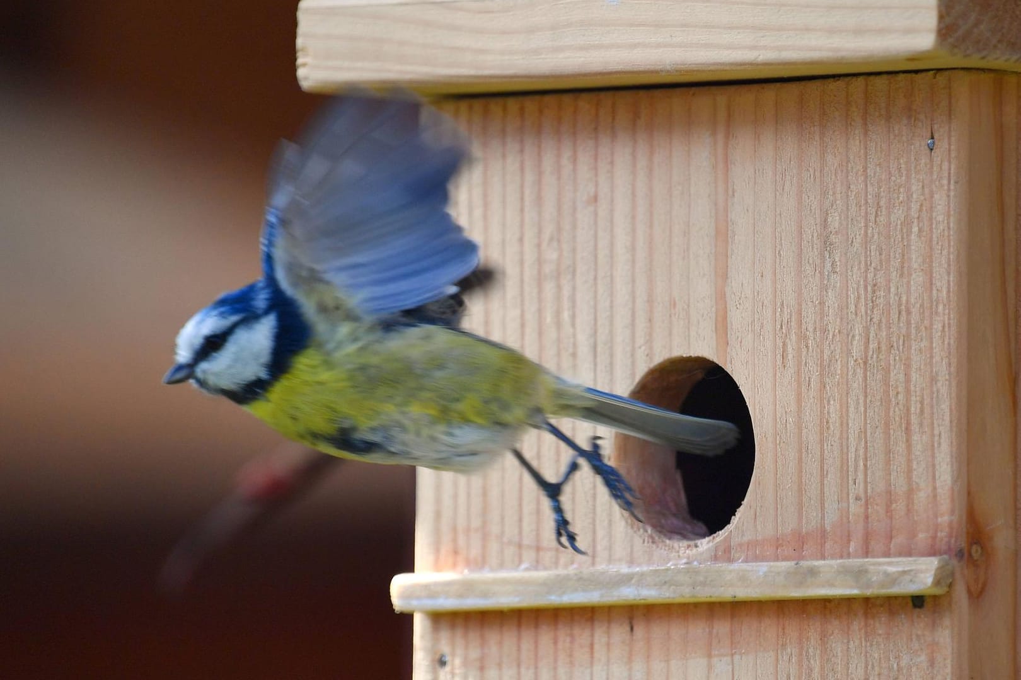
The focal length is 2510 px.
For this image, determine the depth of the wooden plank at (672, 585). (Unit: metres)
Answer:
0.525
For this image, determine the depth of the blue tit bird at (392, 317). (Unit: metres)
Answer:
0.504
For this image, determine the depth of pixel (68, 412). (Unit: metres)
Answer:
0.699
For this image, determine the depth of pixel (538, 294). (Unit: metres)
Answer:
0.550
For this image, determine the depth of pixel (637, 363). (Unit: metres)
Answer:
0.542
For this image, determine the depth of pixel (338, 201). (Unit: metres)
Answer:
0.472
